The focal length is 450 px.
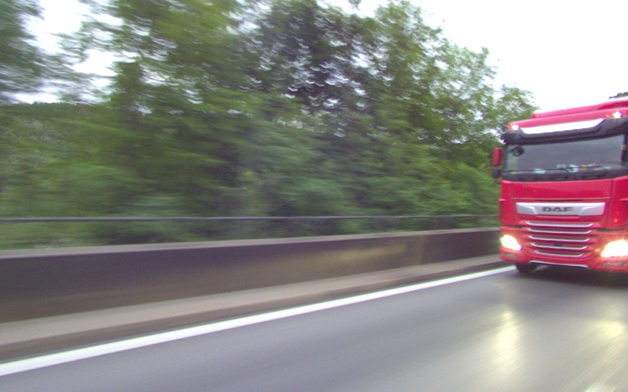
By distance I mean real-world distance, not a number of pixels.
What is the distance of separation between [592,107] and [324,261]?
635 cm

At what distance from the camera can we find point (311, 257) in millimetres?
7916

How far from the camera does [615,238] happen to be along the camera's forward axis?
357 inches

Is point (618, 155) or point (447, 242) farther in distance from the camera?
point (447, 242)

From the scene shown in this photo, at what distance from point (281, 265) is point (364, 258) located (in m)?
2.27

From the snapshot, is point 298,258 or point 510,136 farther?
point 510,136

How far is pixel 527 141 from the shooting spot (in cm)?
1040

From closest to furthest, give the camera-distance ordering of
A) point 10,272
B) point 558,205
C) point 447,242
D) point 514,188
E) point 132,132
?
point 10,272
point 558,205
point 514,188
point 447,242
point 132,132

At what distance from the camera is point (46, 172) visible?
87.2 feet

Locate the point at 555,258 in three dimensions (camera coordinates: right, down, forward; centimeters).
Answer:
(493, 124, 972)

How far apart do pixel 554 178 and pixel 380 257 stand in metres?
3.96

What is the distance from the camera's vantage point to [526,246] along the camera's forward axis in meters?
10.2

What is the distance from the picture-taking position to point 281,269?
739 centimetres

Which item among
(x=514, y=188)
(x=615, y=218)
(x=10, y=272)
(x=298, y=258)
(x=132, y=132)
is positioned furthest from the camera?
(x=132, y=132)

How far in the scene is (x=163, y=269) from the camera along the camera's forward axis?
585 cm

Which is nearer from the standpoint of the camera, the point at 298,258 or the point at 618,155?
the point at 298,258

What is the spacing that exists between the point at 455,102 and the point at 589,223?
34425 mm

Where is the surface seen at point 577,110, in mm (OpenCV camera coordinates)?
(5411, -1700, 9876)

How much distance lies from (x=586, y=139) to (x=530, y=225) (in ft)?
6.52

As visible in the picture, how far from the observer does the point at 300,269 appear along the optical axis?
7.74 m

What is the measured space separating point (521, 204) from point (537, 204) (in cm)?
35

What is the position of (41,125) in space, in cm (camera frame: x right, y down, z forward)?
(-1880, -468, 2910)

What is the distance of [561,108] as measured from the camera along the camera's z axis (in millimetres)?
10130
